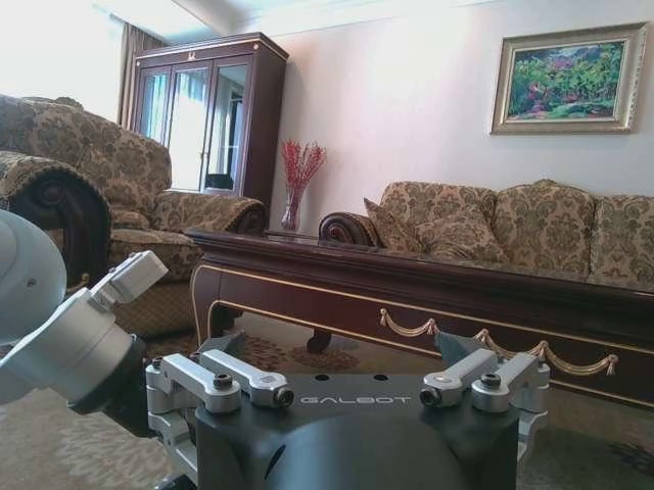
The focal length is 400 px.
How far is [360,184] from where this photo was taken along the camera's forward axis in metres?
3.252

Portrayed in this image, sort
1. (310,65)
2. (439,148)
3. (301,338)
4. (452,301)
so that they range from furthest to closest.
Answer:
(310,65)
(439,148)
(301,338)
(452,301)

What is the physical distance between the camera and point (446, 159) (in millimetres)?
2930

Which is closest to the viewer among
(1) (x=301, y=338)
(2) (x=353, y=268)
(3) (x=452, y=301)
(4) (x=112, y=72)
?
(3) (x=452, y=301)

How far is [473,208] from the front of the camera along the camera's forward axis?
2.495 meters

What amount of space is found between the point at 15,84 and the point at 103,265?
2.877 m

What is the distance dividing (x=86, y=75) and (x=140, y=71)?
49.0cm

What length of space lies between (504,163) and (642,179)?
2.553ft

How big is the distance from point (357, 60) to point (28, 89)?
2.717 meters

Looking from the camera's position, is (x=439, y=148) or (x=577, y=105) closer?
(x=577, y=105)

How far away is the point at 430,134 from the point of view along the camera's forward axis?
298.3cm

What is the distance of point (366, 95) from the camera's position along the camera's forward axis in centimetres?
323.7

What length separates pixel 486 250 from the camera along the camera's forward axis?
2289 millimetres

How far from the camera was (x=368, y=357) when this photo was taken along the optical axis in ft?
5.956

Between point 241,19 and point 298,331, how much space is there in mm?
3276

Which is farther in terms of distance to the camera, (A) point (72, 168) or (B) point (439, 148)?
(B) point (439, 148)

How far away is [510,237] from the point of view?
2.401 m

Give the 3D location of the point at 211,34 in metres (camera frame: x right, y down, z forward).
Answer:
(-1.061, -2.083, 3.837)

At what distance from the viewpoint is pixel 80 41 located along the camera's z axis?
3575mm

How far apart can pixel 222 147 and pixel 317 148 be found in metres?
0.848

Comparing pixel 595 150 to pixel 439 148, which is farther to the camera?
pixel 439 148

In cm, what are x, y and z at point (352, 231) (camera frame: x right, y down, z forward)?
(17.5, -10.1, 226.3)

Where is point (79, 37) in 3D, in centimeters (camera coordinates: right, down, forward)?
(-217.6, -191.4, 356.9)
